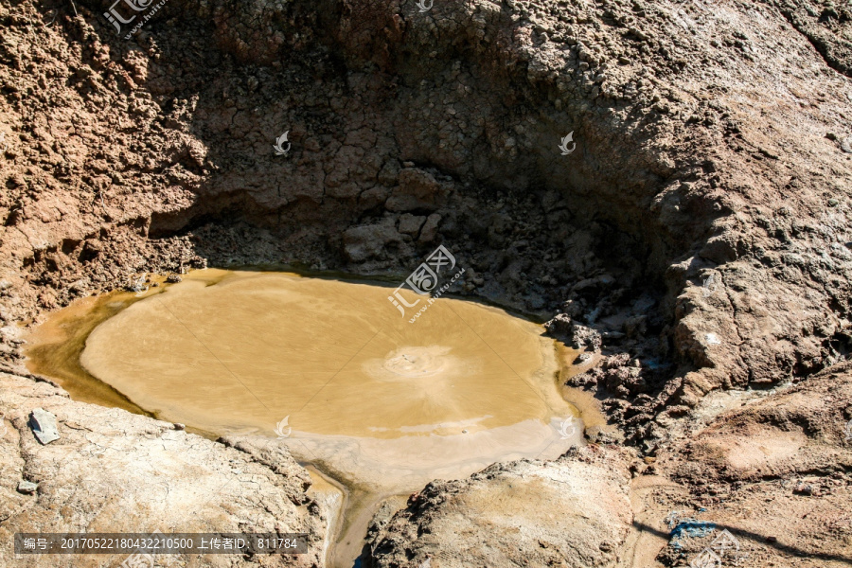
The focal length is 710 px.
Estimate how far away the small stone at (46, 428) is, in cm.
510.9
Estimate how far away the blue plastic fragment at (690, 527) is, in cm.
447.3
